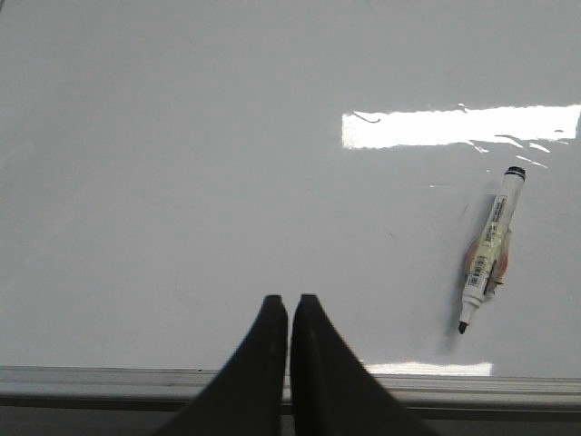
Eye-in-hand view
The depth of the spot at (566,378) is 31.7 cm.
The estimated distance from the spot at (44,154) to the spot at (468,353) is 37.2 cm.
The camera is separated from the spot at (44,154) by 38.4 cm.
The distance between the lens and the spot at (329,164) is 38.0 cm.
The distance from the spot at (40,241) to the spot at (329,164) is 23.8 cm.
The estimated depth of the spot at (335,234) from the camera is 35.6 cm.
The segment joining the spot at (566,378) and the spot at (530,284) has a length of 6.7 cm.
